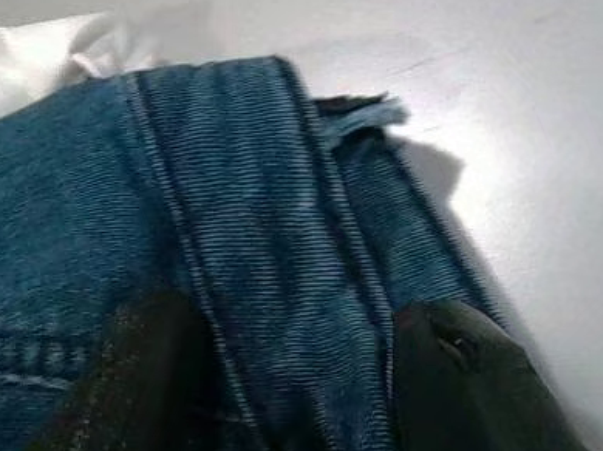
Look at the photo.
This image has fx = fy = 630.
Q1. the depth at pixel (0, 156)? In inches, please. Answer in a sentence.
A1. It's roughly 4.8 inches from the lens.

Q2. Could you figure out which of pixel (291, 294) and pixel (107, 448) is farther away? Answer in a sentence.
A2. Pixel (291, 294) lies farther out.

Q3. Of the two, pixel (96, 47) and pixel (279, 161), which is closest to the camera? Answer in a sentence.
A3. That would be pixel (279, 161).

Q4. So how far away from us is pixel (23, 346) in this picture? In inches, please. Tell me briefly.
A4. Looks like 3.8 inches.

